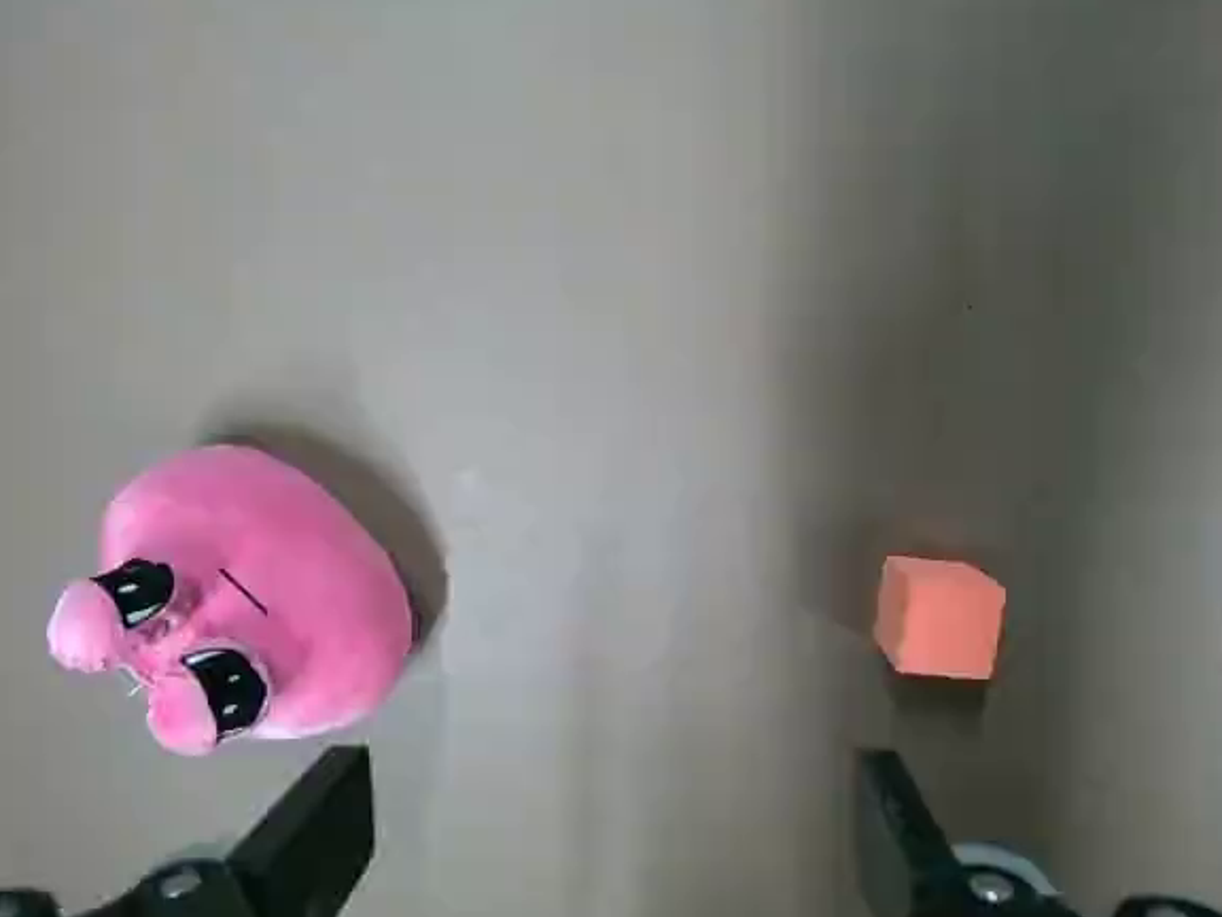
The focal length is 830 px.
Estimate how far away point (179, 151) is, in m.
0.520
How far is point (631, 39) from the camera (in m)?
0.505
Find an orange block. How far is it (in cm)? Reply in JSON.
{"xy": [940, 616], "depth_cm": 50.6}
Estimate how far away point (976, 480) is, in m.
0.554
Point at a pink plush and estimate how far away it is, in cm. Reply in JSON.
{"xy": [232, 620], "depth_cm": 43.2}
